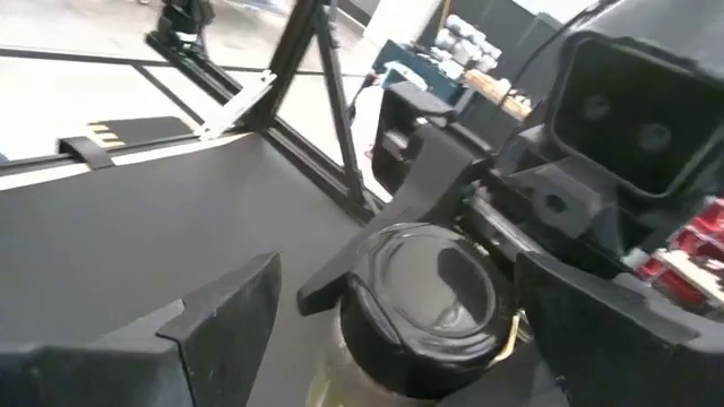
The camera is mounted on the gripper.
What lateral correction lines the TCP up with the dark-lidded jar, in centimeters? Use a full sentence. The side offset from the fingertips to the dark-lidded jar works out to 0.5 cm right.
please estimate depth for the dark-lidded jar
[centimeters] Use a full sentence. The dark-lidded jar lies at roughly 9.0 cm from the camera.
